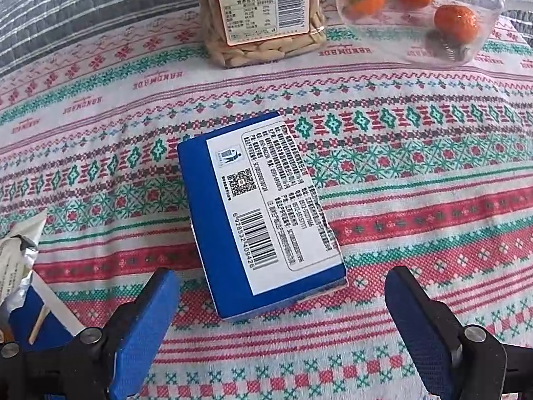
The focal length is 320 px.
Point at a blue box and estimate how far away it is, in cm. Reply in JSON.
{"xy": [265, 240], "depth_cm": 12.8}
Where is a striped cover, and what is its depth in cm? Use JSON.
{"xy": [469, 175], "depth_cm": 16.6}
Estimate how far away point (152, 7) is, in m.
0.253
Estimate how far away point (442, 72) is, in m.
0.205
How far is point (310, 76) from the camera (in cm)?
20.5
